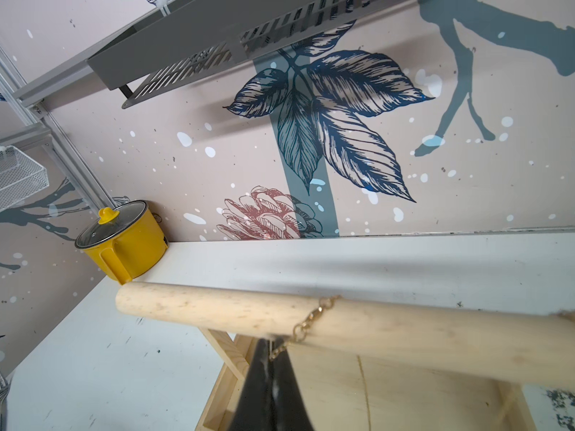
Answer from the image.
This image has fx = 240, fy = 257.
**Say which is nearer to the lens: the spot at pixel (406, 132) or the spot at pixel (245, 179).**
spot at pixel (406, 132)

**What distance separates the spot at pixel (406, 243) from the camera? Report lengths in cm.**
44.1

**Between the spot at pixel (257, 272) and the spot at pixel (245, 179), how far is it? Report lengths in cm.**
18.6

**Range to the spot at pixel (257, 272)? Report lengths in cm.**
47.7

